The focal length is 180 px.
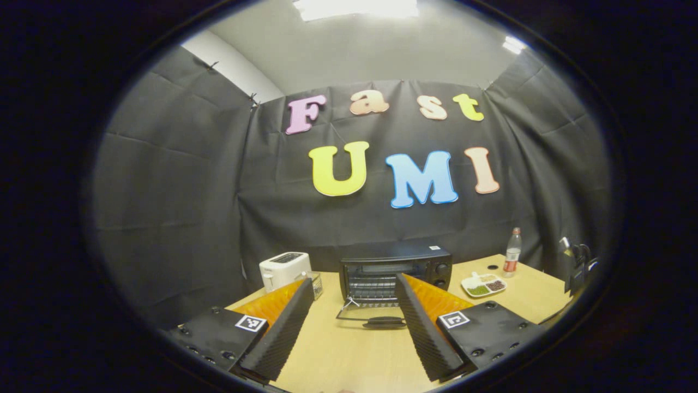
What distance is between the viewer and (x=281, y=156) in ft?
3.406

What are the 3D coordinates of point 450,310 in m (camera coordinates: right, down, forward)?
(0.062, 0.076, 0.071)

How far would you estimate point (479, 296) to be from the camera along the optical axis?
0.373 meters

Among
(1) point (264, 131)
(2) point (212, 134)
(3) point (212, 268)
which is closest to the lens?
(3) point (212, 268)

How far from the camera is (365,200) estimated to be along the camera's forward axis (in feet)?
2.996

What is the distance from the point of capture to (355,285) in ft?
2.031

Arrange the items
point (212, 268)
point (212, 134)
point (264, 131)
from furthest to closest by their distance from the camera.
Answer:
point (264, 131) > point (212, 134) > point (212, 268)

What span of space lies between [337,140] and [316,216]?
53.6cm

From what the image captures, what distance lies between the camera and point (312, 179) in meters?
0.968

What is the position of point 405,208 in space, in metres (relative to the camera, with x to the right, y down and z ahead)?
(0.298, 0.048, 0.871)

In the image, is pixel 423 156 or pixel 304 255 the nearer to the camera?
pixel 304 255

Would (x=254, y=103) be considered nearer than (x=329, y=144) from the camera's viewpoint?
No

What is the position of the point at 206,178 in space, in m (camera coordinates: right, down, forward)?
(-0.804, -0.144, 0.738)

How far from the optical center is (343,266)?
52.7cm

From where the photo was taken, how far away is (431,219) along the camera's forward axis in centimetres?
83.6

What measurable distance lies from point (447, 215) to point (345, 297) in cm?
67.8

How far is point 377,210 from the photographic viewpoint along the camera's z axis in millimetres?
896

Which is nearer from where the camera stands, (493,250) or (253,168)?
(493,250)

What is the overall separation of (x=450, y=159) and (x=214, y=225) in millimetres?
1395

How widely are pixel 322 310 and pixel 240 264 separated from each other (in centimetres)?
66.2

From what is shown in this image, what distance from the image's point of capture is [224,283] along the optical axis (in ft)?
2.241

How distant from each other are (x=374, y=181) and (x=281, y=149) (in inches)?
25.93

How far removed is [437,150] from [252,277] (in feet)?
4.787
